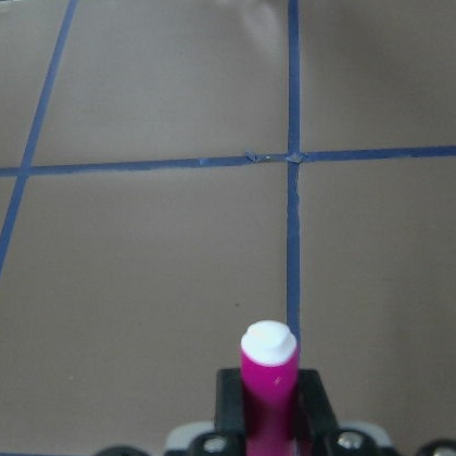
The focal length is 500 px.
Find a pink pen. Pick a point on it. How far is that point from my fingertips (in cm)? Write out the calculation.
Where the fingertips would meet: at (268, 404), depth ~ 16.0 cm
Pink pen: at (267, 344), depth ~ 13.5 cm
Ahead = object depth - fingertip depth = 13.5 - 16.0 = -2.5 cm
Right of the fingertips ~ -0.2 cm
Down from the fingertips ~ -2.5 cm
Total distance = sqrt(ahead**2 + right**2 + down**2) = sqrt((-2.5)**2 + (-0.2)**2 + (-2.5)**2) = 3.5 cm
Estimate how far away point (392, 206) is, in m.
0.39
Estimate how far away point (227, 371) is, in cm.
15.6
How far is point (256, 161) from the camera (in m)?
0.43
